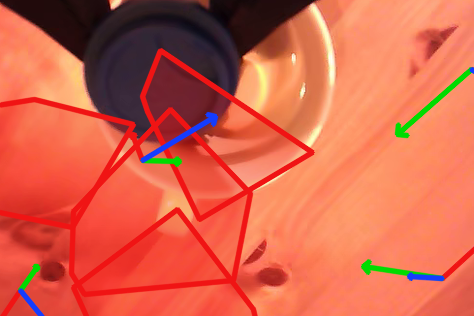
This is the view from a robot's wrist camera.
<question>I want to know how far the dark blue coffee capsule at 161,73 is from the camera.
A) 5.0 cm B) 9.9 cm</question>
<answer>B) 9.9 cm</answer>
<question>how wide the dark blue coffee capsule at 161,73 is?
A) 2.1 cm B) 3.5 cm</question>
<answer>B) 3.5 cm</answer>
